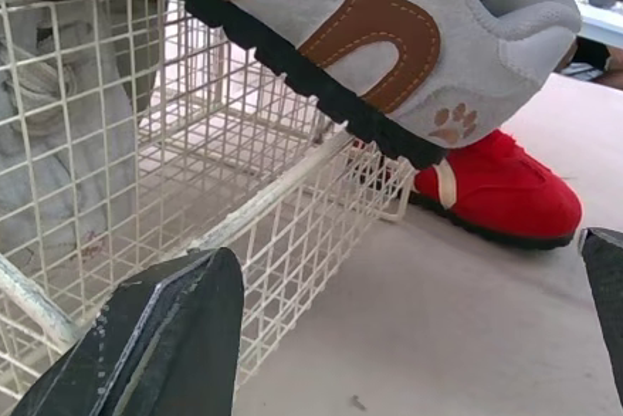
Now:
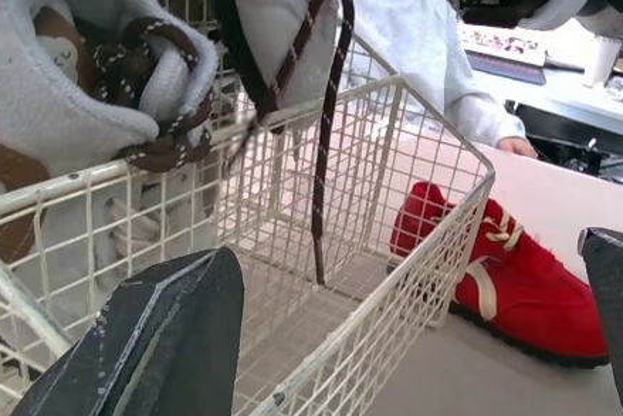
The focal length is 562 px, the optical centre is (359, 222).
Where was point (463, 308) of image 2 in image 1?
[423, 198]
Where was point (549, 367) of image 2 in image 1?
[509, 251]
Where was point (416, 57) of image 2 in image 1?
out of view
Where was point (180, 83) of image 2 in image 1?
out of view
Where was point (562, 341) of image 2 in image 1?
[522, 224]
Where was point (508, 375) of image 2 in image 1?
[468, 260]
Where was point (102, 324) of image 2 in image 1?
on the gripper
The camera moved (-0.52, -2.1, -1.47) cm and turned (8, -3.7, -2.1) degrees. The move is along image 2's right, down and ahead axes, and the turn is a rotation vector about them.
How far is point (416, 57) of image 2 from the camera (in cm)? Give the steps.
Same point in image 1: out of view, so can't triangulate
Depth by eye ≈ 109.3 cm
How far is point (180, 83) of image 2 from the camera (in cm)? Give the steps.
Same point in image 1: out of view, so can't triangulate
Depth by eye ≈ 15.3 cm
